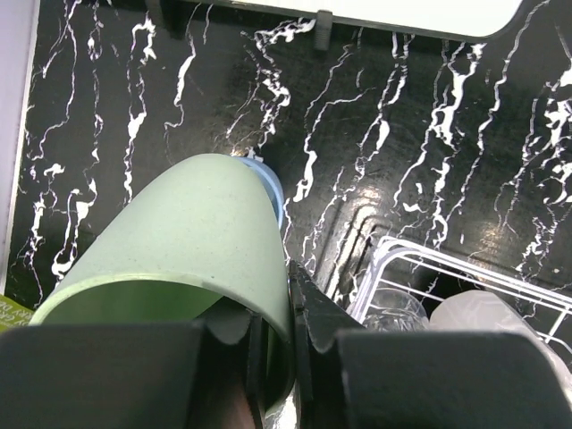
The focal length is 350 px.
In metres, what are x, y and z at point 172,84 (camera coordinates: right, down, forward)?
(-0.109, -0.128, 0.332)

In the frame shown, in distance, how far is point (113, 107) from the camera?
0.340m

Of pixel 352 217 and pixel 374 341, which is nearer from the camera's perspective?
pixel 374 341

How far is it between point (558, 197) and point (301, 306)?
0.355 metres

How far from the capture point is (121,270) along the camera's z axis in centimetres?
8.1

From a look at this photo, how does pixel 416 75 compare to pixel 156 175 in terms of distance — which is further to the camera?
pixel 156 175

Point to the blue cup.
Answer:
(269, 183)

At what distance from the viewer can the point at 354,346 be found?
0.131 feet

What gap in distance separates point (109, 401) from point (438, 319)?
0.346 metres

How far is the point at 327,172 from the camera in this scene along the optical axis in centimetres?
34.1

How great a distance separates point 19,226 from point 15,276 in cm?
6.0

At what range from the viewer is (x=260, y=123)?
1.098 ft

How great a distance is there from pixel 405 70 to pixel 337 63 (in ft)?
0.204

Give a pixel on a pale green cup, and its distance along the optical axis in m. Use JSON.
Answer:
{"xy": [180, 232], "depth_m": 0.095}

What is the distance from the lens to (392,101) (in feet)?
1.058

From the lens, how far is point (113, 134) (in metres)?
0.346

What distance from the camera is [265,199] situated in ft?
0.475

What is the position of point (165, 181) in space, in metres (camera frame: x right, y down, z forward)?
(-0.043, -0.013, 0.124)

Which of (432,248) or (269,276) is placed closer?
(269,276)
